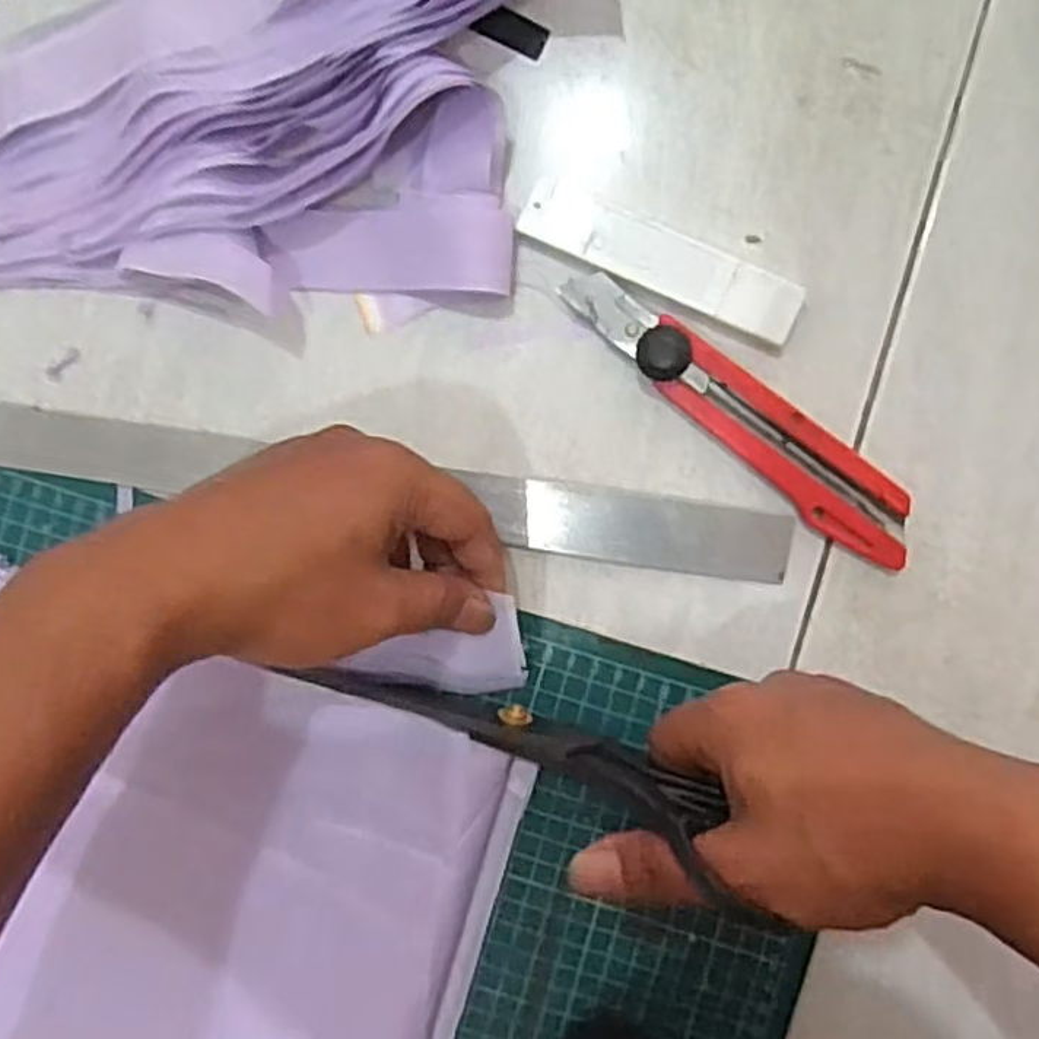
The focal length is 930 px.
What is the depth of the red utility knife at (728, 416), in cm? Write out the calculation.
Edges: (560, 290), (907, 551)
True size across the line of sight ≈ 17.4 cm
Size in the image = sqrt((907 - 560)^2 + (551 - 290)^2) = 434 px
Depth = focal length * true size / size in the image = 930 * 17.4 / 434 = 37.3 cm
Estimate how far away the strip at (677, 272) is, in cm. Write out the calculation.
Edges: (528, 201), (796, 320)
True size across the line of sight ≈ 11.7 cm
Size in the image = sqrt((796 - 528)^2 + (320 - 201)^2) = 293 px
Depth = focal length * true size / size in the image = 930 * 11.7 / 293 = 37.1 cm
